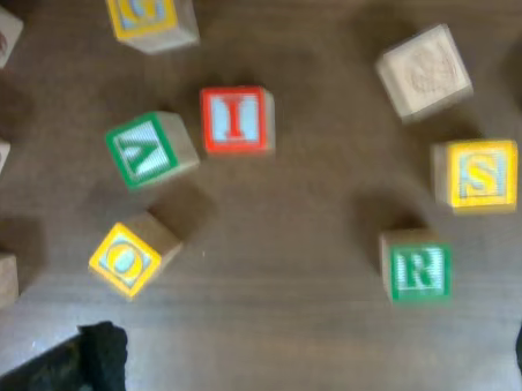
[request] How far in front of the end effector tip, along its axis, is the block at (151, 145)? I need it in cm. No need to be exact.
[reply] 11 centimeters
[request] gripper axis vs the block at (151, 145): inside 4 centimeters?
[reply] no
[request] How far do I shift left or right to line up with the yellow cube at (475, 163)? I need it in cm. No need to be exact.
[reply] 8 centimeters right
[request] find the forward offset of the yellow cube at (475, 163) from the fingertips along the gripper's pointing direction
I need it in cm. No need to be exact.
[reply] 10 centimeters
